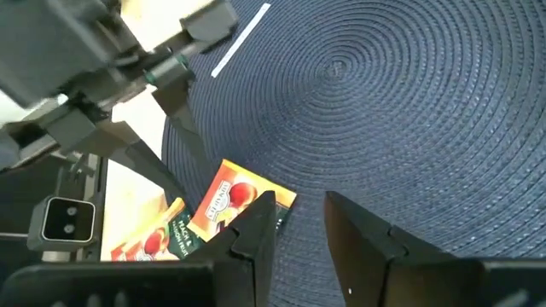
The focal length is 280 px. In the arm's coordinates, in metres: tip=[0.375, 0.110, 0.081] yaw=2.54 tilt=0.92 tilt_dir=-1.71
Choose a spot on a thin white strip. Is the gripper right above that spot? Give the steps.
Thin white strip: at (252, 24)
Where the gripper would land: (359, 231)
Offset right in the image ≈ -0.081 m
Offset up in the image ≈ 0.217 m
Image right, in the arm's axes = (cos(yaw), sin(yaw)) = (cos(2.54), sin(2.54)) = (-0.824, 0.566)
Image up, in the arm's axes = (-sin(yaw), cos(yaw)) = (-0.566, -0.824)
Move = offset right × image right + offset up × image up = -0.081 × (-0.824, 0.566) + 0.217 × (-0.566, -0.824) = (-0.056, -0.225) m
Goal = tip + move = (0.375, 0.110) + (-0.056, -0.225) = (0.319, -0.115) m
Distance to move = √((-0.056)² + (-0.225)²) = 0.232 m
Lined up (within 0.02 m)? 0.232 ≥ 0.02, so no
